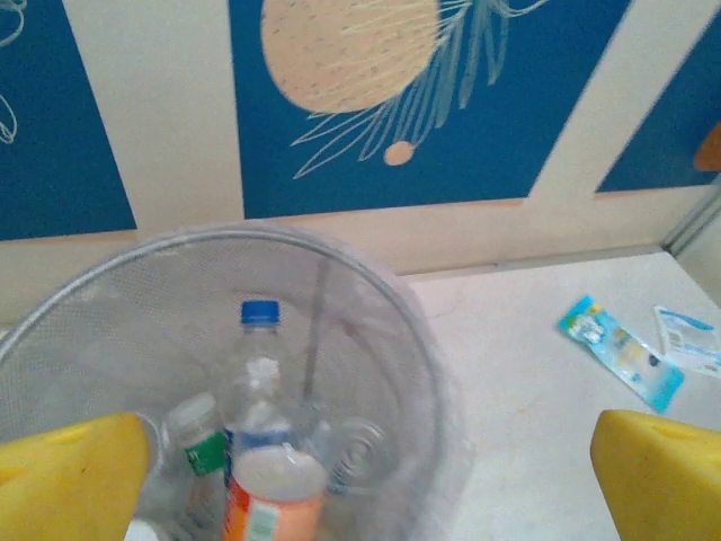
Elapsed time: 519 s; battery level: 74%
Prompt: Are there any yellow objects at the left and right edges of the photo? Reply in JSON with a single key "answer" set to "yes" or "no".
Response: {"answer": "yes"}

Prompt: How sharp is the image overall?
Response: Somewhat blurry

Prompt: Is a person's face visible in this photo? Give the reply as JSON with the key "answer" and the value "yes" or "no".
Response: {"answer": "no"}

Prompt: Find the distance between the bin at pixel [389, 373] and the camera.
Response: roughly 319 mm

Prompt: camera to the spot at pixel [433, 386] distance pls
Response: roughly 266 mm

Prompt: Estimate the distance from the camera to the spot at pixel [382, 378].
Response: roughly 327 mm

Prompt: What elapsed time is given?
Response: 519 s

